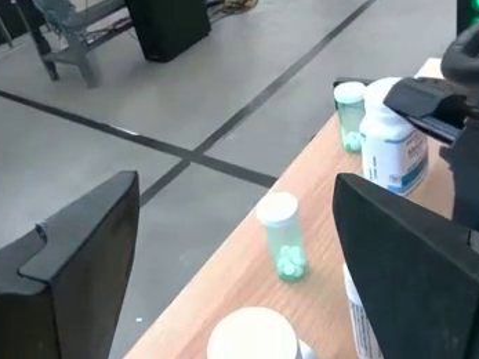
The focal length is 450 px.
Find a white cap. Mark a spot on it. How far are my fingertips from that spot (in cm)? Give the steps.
Where the fingertips would meet: pixel (245, 195), depth: about 11.0 cm
White cap: pixel (276, 205), depth: about 29.4 cm
Ahead = object depth - fingertip depth = 29.4 - 11.0 = 18.4 cm
Right of the fingertips: about 3.8 cm
Down from the fingertips: about 3.9 cm
Straight-line distance = sqrt(ahead^2 + right^2 + down^2) = sqrt(18.4^2 + 3.8^2 + 3.9^2) = 19.2 cm
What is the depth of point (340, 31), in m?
3.063
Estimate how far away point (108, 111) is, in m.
2.958
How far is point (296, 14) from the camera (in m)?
3.553
